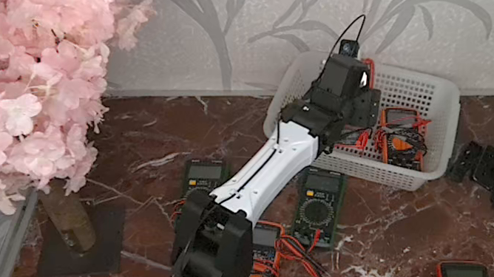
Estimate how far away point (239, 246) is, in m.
0.656
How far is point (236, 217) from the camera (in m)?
0.668
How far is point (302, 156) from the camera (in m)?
0.770
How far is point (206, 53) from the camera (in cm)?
119.1
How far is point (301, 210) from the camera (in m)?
1.013
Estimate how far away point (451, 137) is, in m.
1.026
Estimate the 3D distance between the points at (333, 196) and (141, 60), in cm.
52.9
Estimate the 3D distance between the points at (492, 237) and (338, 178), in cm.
30.5
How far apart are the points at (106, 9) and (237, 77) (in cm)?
61.9
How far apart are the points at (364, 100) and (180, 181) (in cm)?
39.7
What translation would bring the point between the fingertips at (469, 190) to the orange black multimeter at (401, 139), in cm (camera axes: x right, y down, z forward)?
-7.9, -8.6, 17.2
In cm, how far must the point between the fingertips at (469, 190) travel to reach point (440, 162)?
9.7
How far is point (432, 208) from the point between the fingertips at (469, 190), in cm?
15.2
